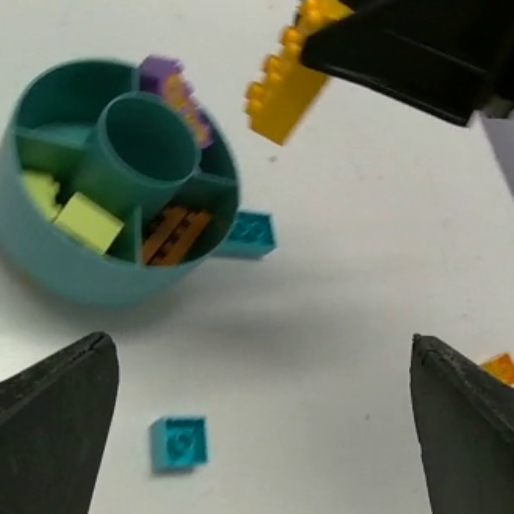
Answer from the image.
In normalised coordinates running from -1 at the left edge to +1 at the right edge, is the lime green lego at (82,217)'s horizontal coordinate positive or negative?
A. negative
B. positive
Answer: A
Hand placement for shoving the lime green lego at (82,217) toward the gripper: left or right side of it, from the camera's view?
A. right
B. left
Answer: B
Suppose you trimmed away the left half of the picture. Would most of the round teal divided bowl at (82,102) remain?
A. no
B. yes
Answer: A
